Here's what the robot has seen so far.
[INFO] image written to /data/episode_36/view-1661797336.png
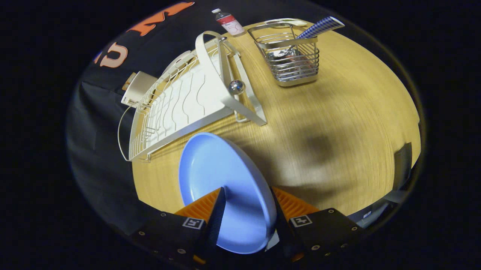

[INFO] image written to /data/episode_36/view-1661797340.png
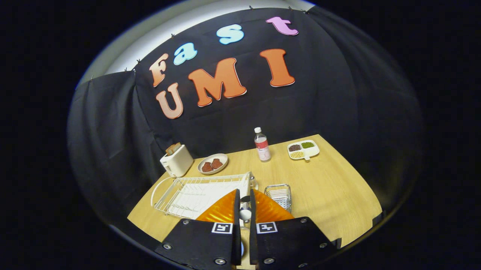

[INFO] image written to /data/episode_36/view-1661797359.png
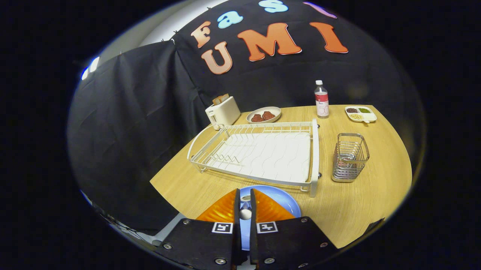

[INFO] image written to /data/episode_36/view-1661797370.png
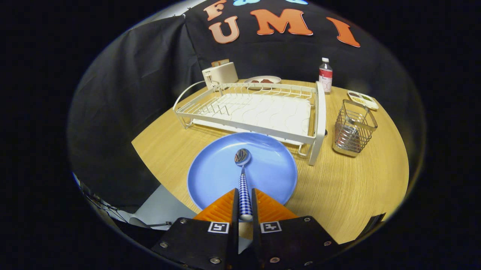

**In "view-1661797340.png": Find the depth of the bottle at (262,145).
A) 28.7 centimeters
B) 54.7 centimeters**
B

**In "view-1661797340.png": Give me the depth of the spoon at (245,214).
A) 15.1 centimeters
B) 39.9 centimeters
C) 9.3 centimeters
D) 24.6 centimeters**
C

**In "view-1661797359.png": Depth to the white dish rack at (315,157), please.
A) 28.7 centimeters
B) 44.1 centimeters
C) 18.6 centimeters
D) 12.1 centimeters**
C

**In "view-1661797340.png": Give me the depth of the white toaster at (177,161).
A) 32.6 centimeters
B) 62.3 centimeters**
B

